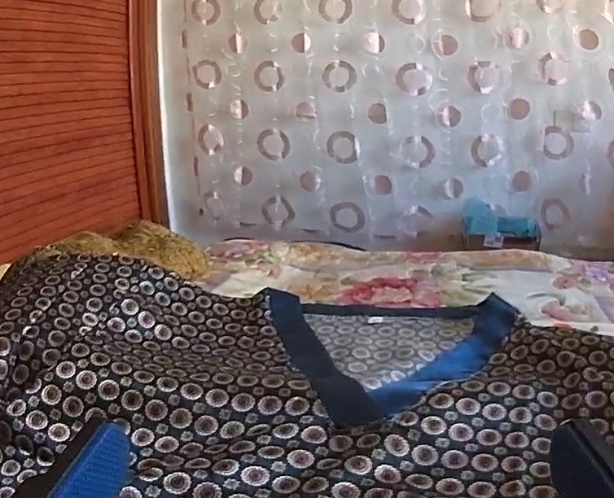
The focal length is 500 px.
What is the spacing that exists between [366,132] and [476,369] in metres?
1.814

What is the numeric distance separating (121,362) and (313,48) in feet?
6.369

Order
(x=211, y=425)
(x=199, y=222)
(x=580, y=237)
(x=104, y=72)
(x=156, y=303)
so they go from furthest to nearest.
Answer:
(x=199, y=222) → (x=580, y=237) → (x=104, y=72) → (x=156, y=303) → (x=211, y=425)

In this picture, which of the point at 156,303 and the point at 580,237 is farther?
the point at 580,237

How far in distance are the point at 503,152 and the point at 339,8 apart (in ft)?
3.013

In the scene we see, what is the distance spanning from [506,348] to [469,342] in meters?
0.037

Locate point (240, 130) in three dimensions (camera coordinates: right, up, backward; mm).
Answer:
(-304, 538, -2244)

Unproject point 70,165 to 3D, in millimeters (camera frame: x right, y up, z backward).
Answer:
(-568, 204, -1108)

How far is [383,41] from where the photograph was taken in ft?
6.456

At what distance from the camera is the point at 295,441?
308 mm

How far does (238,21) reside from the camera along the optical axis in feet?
6.865

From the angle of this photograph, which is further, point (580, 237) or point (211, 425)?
point (580, 237)

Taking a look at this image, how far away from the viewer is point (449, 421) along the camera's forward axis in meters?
0.314

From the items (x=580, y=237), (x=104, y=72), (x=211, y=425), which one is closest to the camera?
(x=211, y=425)

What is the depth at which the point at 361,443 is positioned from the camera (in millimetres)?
302

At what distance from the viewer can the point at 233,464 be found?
0.942 ft

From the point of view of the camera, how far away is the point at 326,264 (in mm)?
1470

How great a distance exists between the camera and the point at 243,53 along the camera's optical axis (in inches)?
83.98

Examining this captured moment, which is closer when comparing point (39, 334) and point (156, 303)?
point (39, 334)

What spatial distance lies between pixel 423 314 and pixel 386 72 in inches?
67.37

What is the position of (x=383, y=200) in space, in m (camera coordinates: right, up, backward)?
(0.330, 0.210, -2.163)

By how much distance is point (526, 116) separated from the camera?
74.41 inches

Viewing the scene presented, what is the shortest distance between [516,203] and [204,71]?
4.931 ft
